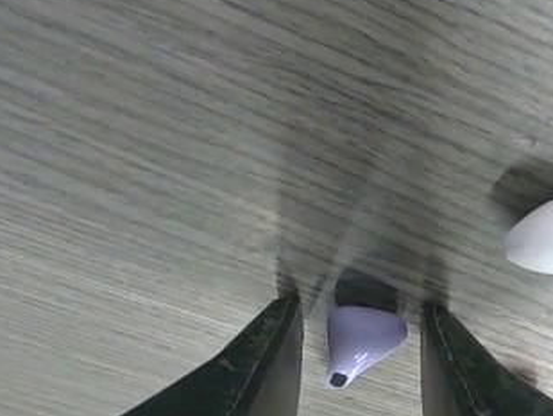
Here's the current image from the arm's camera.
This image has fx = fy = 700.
what's the gap in depth from the surface at column 27, row 165 to the surface at column 314, row 330
Answer in a sentence.
It's 2.3 centimetres deeper.
Could you estimate how far the surface at column 425, row 339 is from the camera? Tell me briefly.
13.2 centimetres.
How far into the scene is the surface at column 349, row 13, counting from the camera? Tell me briefly.
9.8 centimetres, roughly.
Going by depth from the camera, is the surface at column 512, row 402 the nearer one relative to the surface at column 24, row 171? (yes/no)
Yes
Depth reading at the surface at column 233, row 147? Tell me briefly.
12.0 centimetres from the camera.
